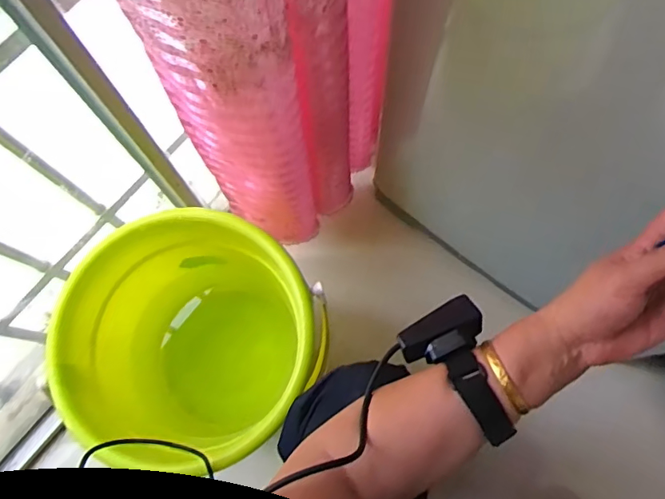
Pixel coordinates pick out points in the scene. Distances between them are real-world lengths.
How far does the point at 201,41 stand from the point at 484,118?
0.595 m

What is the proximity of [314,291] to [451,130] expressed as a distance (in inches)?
16.34

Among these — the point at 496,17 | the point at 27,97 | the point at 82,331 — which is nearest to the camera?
the point at 27,97

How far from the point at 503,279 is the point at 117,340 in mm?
640

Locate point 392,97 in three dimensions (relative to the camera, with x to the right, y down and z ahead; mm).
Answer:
(77, -197, 677)

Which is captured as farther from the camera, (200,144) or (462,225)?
(462,225)

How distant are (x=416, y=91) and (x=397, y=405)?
464 mm

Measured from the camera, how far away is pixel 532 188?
0.890m

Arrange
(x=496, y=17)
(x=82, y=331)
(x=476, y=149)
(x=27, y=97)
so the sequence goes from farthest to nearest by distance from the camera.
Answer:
(x=476, y=149) → (x=496, y=17) → (x=82, y=331) → (x=27, y=97)

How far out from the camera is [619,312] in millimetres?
351

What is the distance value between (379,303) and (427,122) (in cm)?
32.0

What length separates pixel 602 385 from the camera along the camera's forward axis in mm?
879

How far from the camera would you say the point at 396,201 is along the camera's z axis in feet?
2.981

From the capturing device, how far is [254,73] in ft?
1.473

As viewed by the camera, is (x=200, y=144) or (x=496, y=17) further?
(x=496, y=17)

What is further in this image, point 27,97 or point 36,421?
point 36,421

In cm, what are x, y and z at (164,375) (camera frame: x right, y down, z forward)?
(-29.2, 21.9, 90.5)

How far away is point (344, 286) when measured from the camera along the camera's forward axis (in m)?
0.911

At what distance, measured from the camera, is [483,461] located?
2.929 feet

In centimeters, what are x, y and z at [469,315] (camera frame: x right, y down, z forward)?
(11.0, 5.3, 42.0)

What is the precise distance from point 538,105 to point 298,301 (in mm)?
526

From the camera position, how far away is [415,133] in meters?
0.890

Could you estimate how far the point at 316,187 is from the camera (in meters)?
0.795
